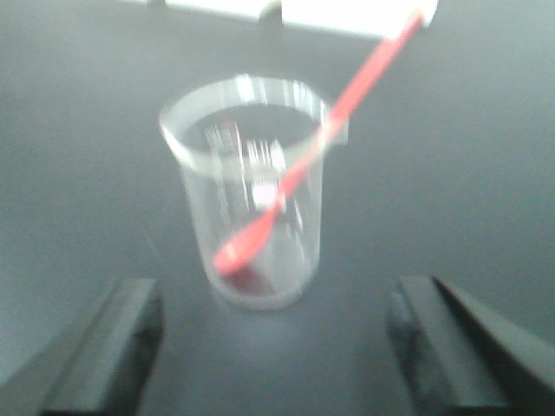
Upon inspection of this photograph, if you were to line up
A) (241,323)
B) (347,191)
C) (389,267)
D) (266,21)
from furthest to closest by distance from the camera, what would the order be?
(266,21)
(347,191)
(389,267)
(241,323)

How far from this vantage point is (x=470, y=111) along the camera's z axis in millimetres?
311

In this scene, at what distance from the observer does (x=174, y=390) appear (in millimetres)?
166

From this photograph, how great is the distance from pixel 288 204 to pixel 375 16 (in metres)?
0.281

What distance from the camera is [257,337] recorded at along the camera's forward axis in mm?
181

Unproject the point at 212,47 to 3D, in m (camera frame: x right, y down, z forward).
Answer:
(-0.062, -0.143, 0.419)

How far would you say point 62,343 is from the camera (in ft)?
0.274

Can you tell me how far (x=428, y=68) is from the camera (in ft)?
1.193

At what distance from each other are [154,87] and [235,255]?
0.706ft

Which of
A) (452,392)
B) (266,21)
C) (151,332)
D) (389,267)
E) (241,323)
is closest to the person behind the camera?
(452,392)

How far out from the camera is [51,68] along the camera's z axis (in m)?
0.385

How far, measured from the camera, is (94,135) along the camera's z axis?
29.7 cm

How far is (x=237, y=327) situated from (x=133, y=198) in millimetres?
106

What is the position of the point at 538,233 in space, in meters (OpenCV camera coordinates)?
(0.132, 0.020, 0.218)

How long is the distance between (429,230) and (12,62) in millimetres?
390

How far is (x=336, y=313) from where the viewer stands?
188 mm

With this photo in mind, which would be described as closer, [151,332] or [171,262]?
[151,332]

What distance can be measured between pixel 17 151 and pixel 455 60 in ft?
1.151

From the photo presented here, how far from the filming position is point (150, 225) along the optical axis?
232 mm

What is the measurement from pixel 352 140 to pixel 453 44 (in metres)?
0.192

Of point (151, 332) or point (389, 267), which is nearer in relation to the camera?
point (151, 332)

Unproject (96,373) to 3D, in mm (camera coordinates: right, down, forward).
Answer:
(-32, 32, 77)

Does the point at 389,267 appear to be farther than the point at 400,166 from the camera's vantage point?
No
